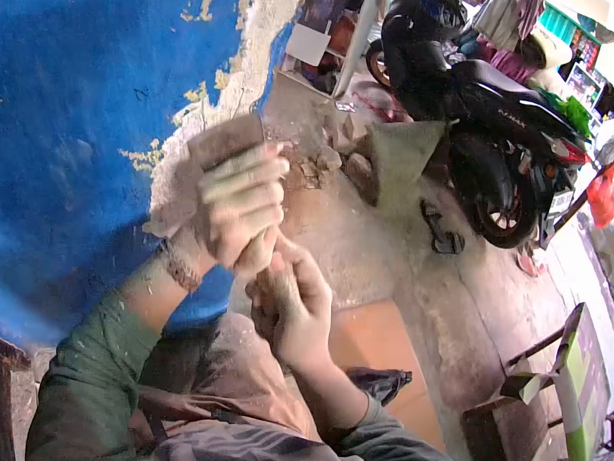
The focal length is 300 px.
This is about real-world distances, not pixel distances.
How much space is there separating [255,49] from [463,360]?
1.223m

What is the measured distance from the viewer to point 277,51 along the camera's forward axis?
21.5 centimetres

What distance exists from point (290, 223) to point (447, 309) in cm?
74.7

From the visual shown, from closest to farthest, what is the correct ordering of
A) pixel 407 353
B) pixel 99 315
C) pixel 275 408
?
pixel 99 315
pixel 275 408
pixel 407 353

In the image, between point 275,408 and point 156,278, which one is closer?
point 156,278

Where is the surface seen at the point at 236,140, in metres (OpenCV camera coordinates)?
(-0.061, -0.080, 0.255)

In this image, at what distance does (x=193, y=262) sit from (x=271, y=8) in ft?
0.765

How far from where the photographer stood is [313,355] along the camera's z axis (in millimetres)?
255

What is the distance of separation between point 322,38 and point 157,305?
5.649 ft

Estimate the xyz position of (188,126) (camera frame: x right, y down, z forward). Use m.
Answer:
(-0.102, -0.094, 0.244)

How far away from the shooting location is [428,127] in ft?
4.513

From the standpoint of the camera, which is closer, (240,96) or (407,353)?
(240,96)

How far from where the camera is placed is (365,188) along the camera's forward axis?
1.287 meters

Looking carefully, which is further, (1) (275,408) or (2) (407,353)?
(2) (407,353)

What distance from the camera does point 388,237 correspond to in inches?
49.23

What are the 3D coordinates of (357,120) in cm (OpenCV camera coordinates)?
(26.6, -53.2, 142.0)

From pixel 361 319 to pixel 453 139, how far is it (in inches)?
42.09

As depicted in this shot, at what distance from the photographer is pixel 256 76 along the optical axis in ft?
0.751

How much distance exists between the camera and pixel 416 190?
4.494 feet

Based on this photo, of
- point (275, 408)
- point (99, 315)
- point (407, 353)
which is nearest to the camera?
point (99, 315)

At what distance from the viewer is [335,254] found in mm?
1055

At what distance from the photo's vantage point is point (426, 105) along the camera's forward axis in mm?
1674

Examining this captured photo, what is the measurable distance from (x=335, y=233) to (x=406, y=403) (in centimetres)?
66.7
